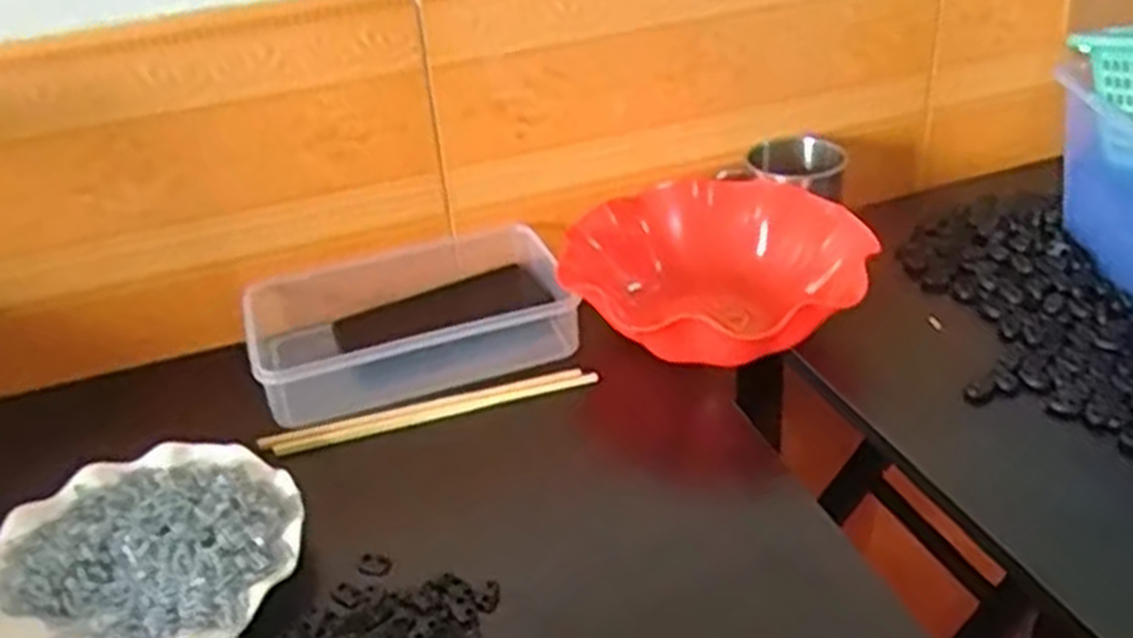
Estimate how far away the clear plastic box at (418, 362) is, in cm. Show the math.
Endpoints: (253, 379), (578, 297)
True size ≈ 25.6 cm
Apparent size = √((578 - 253)² + (379 - 297)²) = 335 px
Focal length ≈ 1010 px
Depth = focal length × true size / apparent size = 1010 × 25.6 / 335 = 77.2 cm
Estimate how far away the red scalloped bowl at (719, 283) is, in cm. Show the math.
Endpoints: (557, 272), (868, 272)
True size ≈ 23.7 cm
Apparent size = 868 - 557 = 311 px
Depth = focal length × true size / apparent size = 1010 × 23.7 / 311 = 77.0 cm
